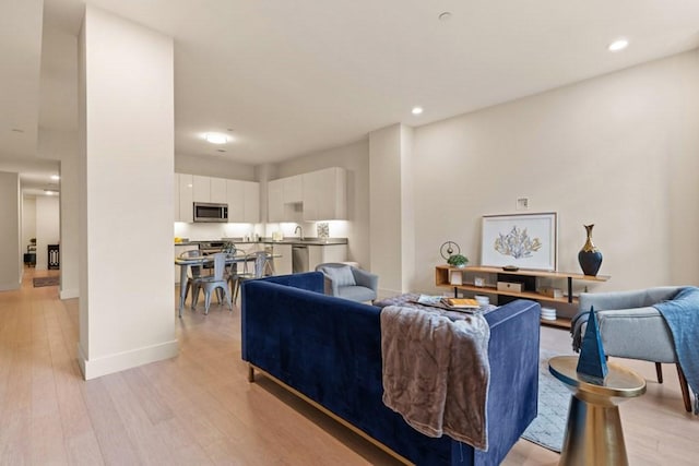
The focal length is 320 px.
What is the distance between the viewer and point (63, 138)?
5531 millimetres

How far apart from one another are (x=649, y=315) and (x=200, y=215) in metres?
7.39

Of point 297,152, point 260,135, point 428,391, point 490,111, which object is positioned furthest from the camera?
point 297,152

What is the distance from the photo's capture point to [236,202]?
25.8ft

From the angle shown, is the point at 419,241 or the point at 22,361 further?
the point at 419,241

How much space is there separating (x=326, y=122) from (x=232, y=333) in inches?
139

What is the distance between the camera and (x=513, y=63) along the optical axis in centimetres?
346

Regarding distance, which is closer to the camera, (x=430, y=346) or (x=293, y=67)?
(x=430, y=346)

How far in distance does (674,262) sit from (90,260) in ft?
17.8

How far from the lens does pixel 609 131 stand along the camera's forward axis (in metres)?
3.69

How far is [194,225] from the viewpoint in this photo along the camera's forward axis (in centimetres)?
756

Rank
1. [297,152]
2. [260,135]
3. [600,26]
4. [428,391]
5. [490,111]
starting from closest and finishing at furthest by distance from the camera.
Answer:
[428,391] < [600,26] < [490,111] < [260,135] < [297,152]

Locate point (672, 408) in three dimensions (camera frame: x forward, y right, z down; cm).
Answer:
(214, 214, 117)

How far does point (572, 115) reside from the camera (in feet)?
12.9

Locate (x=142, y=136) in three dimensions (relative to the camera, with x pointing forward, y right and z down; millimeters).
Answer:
(2766, -1771, -822)

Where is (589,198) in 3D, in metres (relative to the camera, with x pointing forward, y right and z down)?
(3.83, 2.84, -0.41)

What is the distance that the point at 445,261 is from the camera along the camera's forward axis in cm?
517

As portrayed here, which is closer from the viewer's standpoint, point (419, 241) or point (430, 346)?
point (430, 346)

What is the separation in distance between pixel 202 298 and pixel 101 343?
3.03 metres

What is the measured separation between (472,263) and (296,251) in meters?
3.61

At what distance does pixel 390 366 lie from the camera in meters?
1.46

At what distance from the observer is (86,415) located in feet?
6.82

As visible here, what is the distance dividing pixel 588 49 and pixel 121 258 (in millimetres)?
4716
